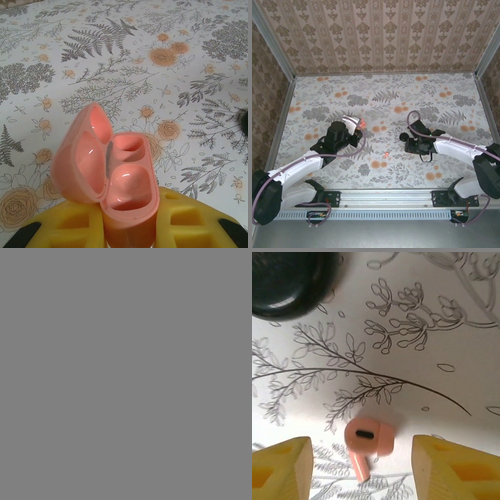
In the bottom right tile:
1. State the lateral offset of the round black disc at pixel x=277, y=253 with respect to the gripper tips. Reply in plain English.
It's 30 mm to the left.
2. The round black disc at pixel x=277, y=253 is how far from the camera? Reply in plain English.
About 90 mm from the camera.
